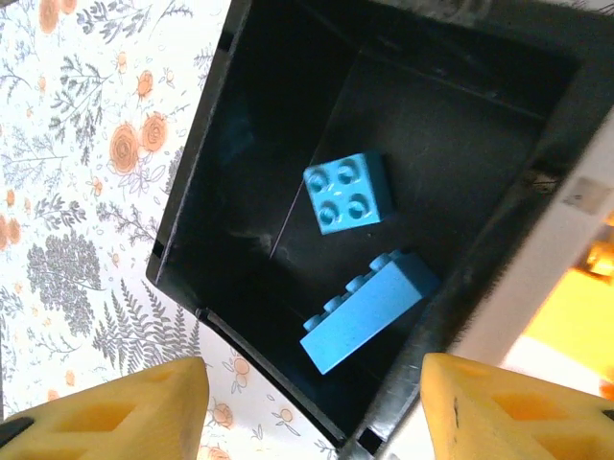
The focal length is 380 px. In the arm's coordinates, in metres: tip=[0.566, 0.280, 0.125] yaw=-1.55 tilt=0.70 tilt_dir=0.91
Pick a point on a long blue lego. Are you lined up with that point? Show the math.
Long blue lego: at (369, 311)
Where the gripper would land, going straight down: (405, 314)
Offset right in the picture ≈ -0.015 m
Offset up in the picture ≈ -0.001 m
Picture right, in the arm's axes = (cos(yaw), sin(yaw)) = (cos(-1.55), sin(-1.55)) = (0.021, -1.000)
Picture up, in the arm's axes = (-sin(yaw), cos(yaw)) = (1.000, 0.021)
Move = offset right × picture right + offset up × picture up = -0.015 × (0.021, -1.000) + (-0.001) × (1.000, 0.021) = (-0.001, 0.015) m
New position = tip + move = (0.566, 0.280) + (-0.001, 0.015) = (0.565, 0.295) m
Distance to move = √((-0.001)² + 0.015²) = 0.015 m
Lined up (within 0.02 m)? 0.015 < 0.02, so yes
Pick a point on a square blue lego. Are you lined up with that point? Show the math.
Square blue lego: at (348, 194)
Where the gripper would land, going straight down: (405, 314)
Offset right in the picture ≈ -0.028 m
Offset up in the picture ≈ 0.051 m
Picture right, in the arm's axes = (cos(yaw), sin(yaw)) = (cos(-1.55), sin(-1.55)) = (0.021, -1.000)
Picture up, in the arm's axes = (-sin(yaw), cos(yaw)) = (1.000, 0.021)
Move = offset right × picture right + offset up × picture up = -0.028 × (0.021, -1.000) + 0.051 × (1.000, 0.021) = (0.050, 0.029) m
New position = tip + move = (0.566, 0.280) + (0.050, 0.029) = (0.616, 0.309) m
Distance to move = √(0.050² + 0.029²) = 0.058 m
Lined up (within 0.02 m)? 0.058 ≥ 0.02, so no
